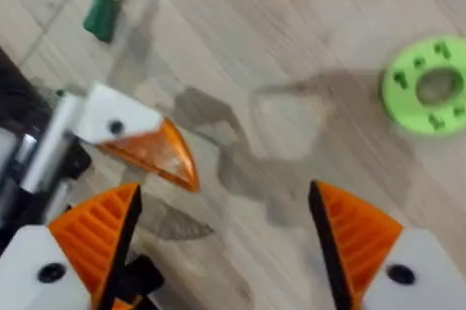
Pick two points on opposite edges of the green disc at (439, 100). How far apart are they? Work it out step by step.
True size ≈ 8.5 cm
Edge pixels: (439, 37), (439, 135)
Size in pixels = 135 − 37 = 98 px
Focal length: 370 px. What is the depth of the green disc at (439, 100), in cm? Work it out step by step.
Depth = focal length × true size / size in pixels = 370 × 8.5 / 98 = 32.1 cm
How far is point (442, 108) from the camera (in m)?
0.326
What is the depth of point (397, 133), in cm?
35.8
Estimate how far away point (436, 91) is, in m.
0.339
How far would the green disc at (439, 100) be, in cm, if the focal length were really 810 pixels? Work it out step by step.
Depth = focal length × true size / size in pixels = 810 × 8.5 / 98 = 70.3 cm
